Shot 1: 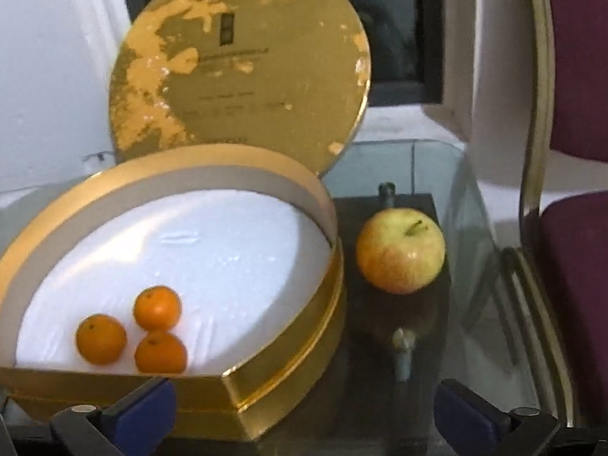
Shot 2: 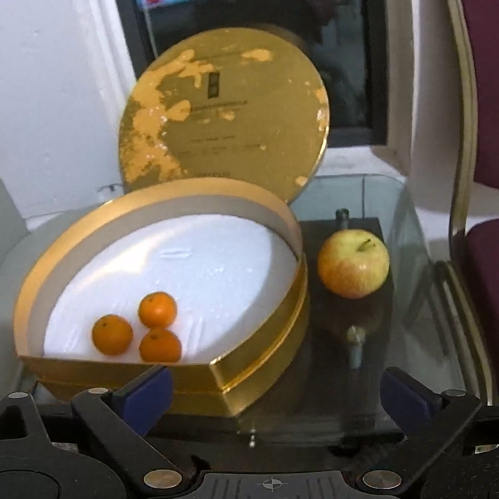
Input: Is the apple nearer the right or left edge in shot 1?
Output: Right.
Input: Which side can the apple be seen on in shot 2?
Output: Right.
